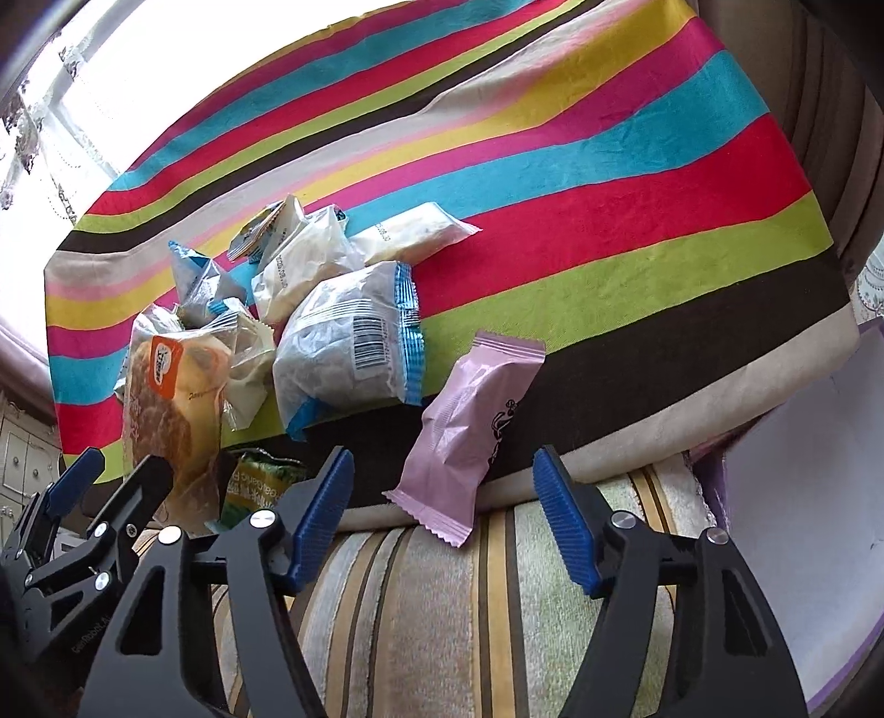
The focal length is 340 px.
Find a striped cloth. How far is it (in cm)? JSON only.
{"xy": [655, 238], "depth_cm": 16.3}
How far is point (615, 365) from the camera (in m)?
0.139
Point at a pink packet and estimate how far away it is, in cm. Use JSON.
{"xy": [449, 459], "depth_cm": 11.9}
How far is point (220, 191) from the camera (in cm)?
33.9
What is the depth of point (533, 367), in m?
0.129
